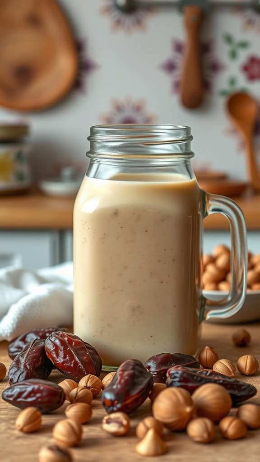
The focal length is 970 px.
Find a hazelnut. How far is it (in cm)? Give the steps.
Location: (173, 408)
Opposite edges: (166, 388), (181, 429)
Size in pixels = √((181 − 166)² + (429 − 388)²) = 44 px
Physical size ≈ 2.1 cm
Depth = focal length × physical size ÷ size in pixels = 970 × 2.1 ÷ 44 = 46.3 cm
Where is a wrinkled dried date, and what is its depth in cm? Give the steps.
Location: (209, 377)
Opposite edges: (167, 373), (256, 392)
Size in pixels = √((256 − 167)² + (392 − 373)²) = 91 px
Physical size ≈ 4.5 cm
Depth = focal length × physical size ÷ size in pixels = 970 × 4.5 ÷ 91 = 48.0 cm
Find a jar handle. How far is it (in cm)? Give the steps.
Location: (235, 257)
Opposite edges: (228, 198), (230, 315)
Size in pixels = √((230 − 228)² + (315 − 198)²) = 117 px
Physical size ≈ 6.9 cm
Depth = focal length × physical size ÷ size in pixels = 970 × 6.9 ÷ 117 = 57.2 cm
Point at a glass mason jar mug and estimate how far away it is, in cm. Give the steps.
Location: (146, 245)
Opposite edges: (144, 127), (147, 358)
Size in pixels = √((147 − 144)² + (358 − 127)²) = 231 px
Physical size ≈ 12.8 cm
Depth = focal length × physical size ÷ size in pixels = 970 × 12.8 ÷ 231 = 53.7 cm
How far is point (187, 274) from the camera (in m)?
0.54
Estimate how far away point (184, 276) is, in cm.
54.3
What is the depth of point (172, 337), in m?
0.54
